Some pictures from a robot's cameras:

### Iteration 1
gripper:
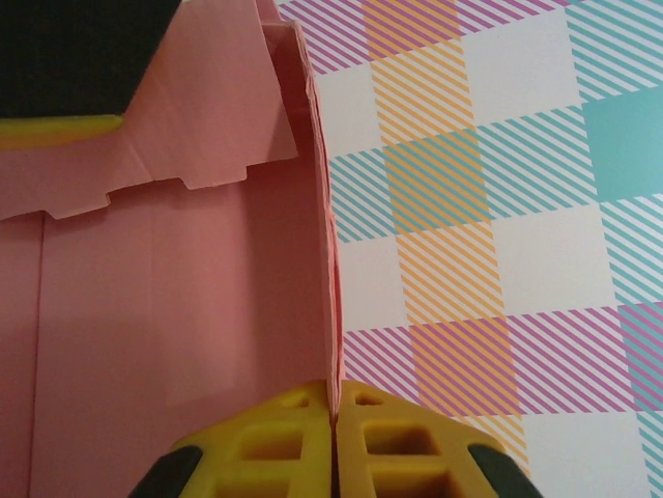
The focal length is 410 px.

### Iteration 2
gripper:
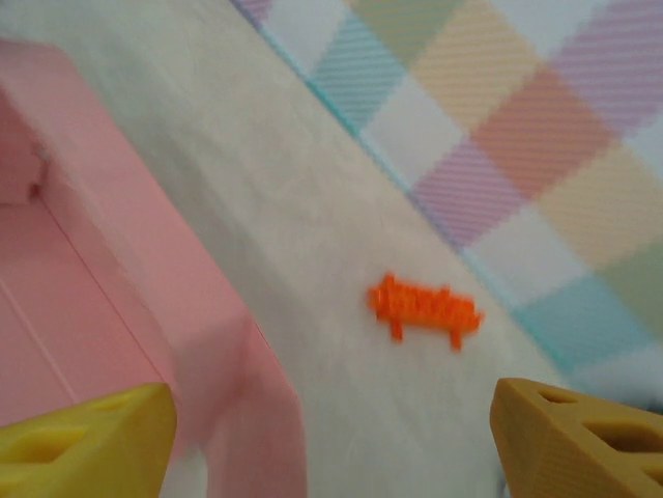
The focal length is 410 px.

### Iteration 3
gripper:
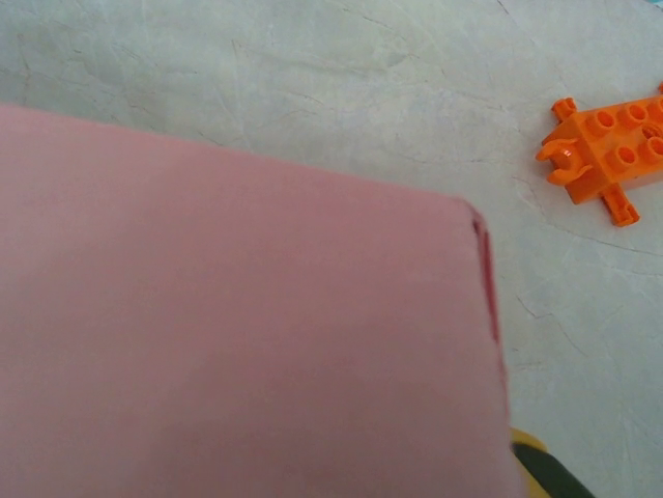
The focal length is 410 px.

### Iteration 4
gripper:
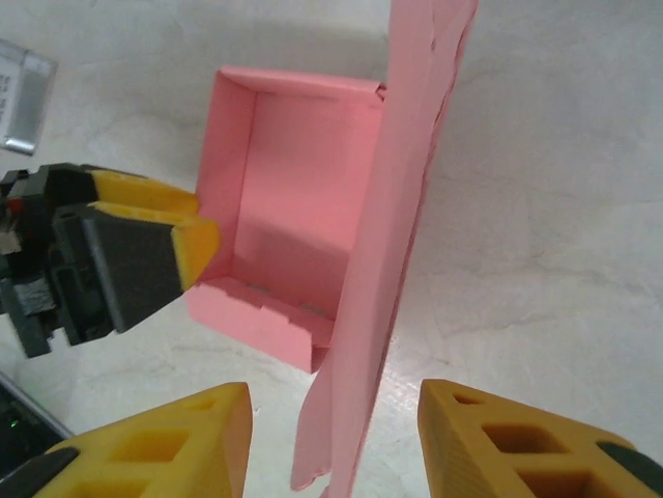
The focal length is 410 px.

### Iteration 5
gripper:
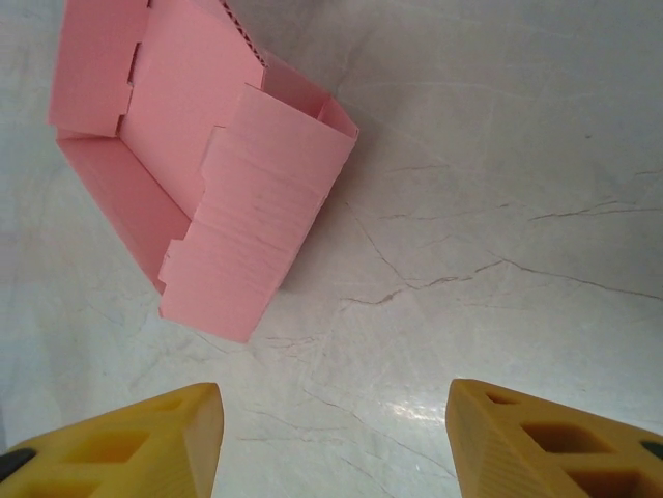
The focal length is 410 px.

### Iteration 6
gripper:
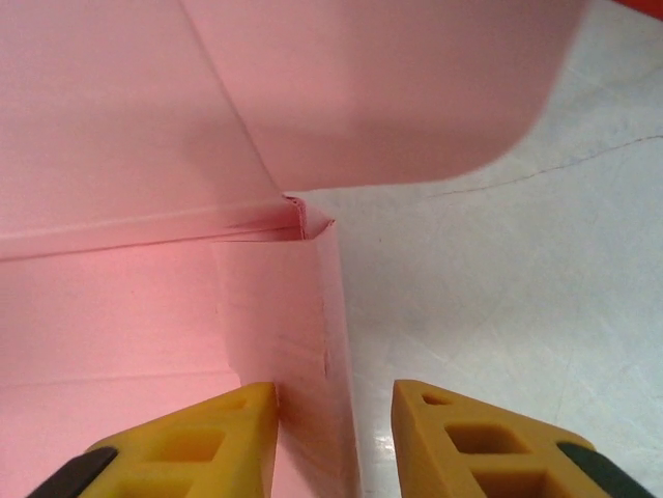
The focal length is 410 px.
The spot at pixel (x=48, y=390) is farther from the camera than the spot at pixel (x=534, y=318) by 21 millimetres.
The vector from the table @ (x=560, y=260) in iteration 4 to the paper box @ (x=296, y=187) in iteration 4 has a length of 170 millimetres.
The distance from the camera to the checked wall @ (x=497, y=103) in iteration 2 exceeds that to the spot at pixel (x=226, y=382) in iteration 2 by 195 millimetres.
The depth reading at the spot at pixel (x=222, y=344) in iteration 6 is 127 millimetres.
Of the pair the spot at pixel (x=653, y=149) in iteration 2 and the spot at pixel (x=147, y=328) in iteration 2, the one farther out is the spot at pixel (x=653, y=149) in iteration 2.
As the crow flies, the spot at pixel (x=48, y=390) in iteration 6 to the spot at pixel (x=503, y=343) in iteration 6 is 148 millimetres.
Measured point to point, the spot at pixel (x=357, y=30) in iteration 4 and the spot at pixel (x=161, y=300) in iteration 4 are 196 millimetres apart.
